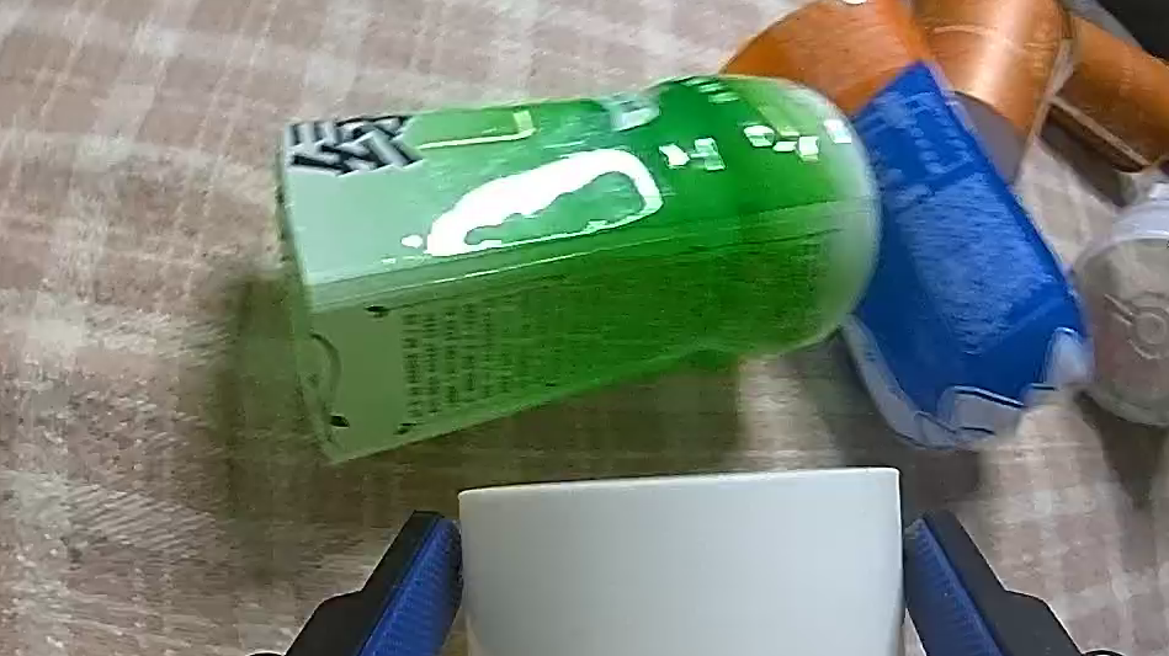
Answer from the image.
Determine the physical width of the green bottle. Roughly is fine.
roughly 2 inches
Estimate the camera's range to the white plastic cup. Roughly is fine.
roughly 3 inches
